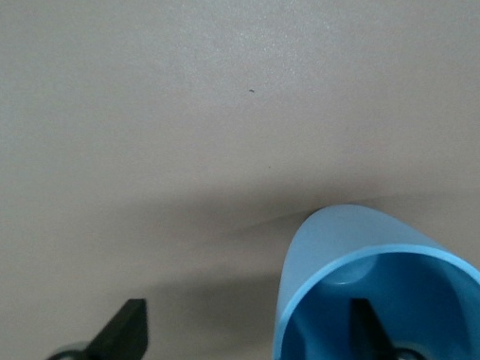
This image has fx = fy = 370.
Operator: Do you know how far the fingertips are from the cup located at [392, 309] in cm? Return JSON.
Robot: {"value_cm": 7.3}
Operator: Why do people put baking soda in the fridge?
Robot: It helps absorb unpleasant odors.
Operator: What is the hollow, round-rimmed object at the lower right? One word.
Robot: Cup
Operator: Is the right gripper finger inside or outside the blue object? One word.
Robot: Inside
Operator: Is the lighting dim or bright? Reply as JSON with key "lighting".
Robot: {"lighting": "dim"}
